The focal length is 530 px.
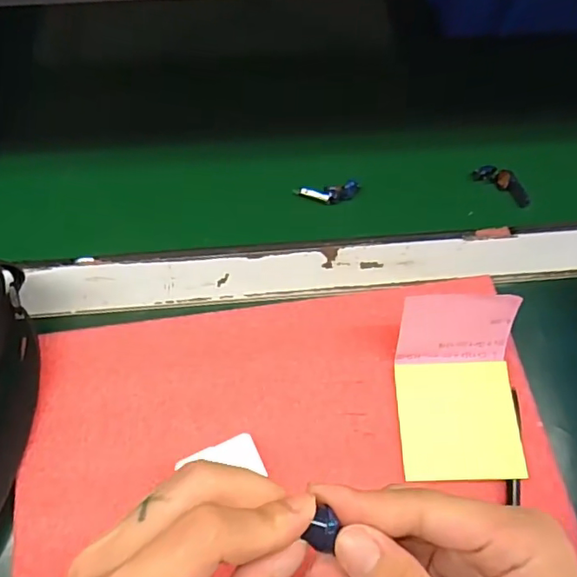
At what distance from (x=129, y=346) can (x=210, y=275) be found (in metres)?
0.083

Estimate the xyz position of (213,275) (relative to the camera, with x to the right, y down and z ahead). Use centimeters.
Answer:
(-5.8, -1.0, 41.5)

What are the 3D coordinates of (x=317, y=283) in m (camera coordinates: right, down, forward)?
(0.023, -0.004, 0.416)

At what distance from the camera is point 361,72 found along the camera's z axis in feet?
3.164

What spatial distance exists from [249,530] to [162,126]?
948 millimetres

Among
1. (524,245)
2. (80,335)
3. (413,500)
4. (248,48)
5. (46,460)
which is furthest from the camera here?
(248,48)

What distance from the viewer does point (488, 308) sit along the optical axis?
1.160ft

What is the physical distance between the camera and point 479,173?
0.456m

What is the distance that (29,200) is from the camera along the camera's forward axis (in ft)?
2.111

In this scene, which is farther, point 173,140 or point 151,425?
point 173,140

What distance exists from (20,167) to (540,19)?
606 mm

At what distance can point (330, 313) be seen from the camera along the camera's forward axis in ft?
1.293

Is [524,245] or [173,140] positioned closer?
[524,245]

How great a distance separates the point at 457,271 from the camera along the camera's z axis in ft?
1.394

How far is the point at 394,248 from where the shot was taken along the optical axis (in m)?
0.430

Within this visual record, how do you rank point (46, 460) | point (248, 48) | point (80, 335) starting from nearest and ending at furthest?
point (46, 460) → point (80, 335) → point (248, 48)

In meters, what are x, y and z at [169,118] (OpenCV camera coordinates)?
(-0.224, -0.321, 1.009)

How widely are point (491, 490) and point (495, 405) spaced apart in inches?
2.16

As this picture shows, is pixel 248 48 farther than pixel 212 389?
Yes

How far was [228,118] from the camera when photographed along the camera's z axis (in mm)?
1028

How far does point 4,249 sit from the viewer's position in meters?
0.620

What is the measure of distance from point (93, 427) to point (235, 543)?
20.5 cm

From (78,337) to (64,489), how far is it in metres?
0.101
